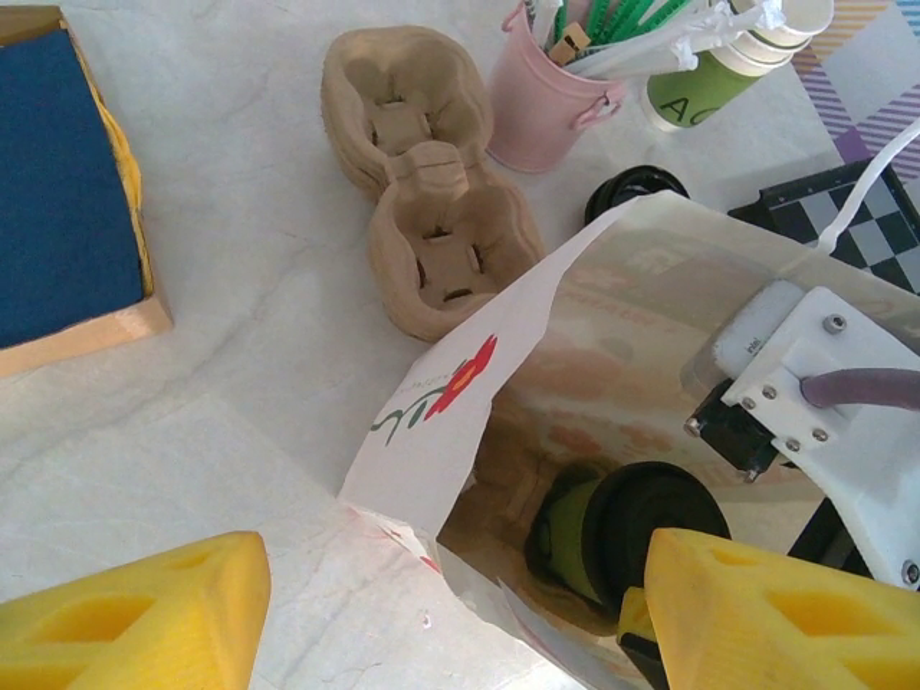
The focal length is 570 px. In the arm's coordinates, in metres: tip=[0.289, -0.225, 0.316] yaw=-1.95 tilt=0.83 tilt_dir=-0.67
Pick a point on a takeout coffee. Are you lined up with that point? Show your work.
Takeout coffee: at (633, 534)
Where the gripper would land, going straight down: (317, 545)
Gap right in the picture ≈ 0.147 m
Gap up in the picture ≈ 0.006 m
Picture right, in the arm's axes = (cos(yaw), sin(yaw)) = (cos(-1.95), sin(-1.95)) = (-0.370, -0.929)
Picture up, in the arm's axes = (-sin(yaw), cos(yaw)) = (0.929, -0.370)
Move = gap right * picture right + gap up * picture up = 0.147 * (-0.370, -0.929) + 0.006 * (0.929, -0.370) = (-0.049, -0.139) m
Target = tip + move = (0.289, -0.225) + (-0.049, -0.139) = (0.240, -0.364) m
Length of the move = sqrt((-0.049)^2 + (-0.139)^2) = 0.147 m
Lined up (within 0.02 m)? 0.147 >= 0.02, so no
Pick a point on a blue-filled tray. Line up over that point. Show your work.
Blue-filled tray: at (56, 187)
Where the gripper would land, going straight down: (317, 545)
Gap right in the picture ≈ -0.175 m
Gap up in the picture ≈ 0.208 m
Picture right, in the arm's axes = (cos(yaw), sin(yaw)) = (cos(-1.95), sin(-1.95)) = (-0.370, -0.929)
Picture up, in the arm's axes = (-sin(yaw), cos(yaw)) = (0.929, -0.370)
Move = gap right * picture right + gap up * picture up = -0.175 * (-0.370, -0.929) + 0.208 * (0.929, -0.370) = (0.258, 0.086) m
Target = tip + move = (0.289, -0.225) + (0.258, 0.086) = (0.547, -0.139) m
Length of the move = sqrt(0.258^2 + 0.086^2) = 0.272 m
Lined up already (within 0.02 m)? 0.272 >= 0.02, so no
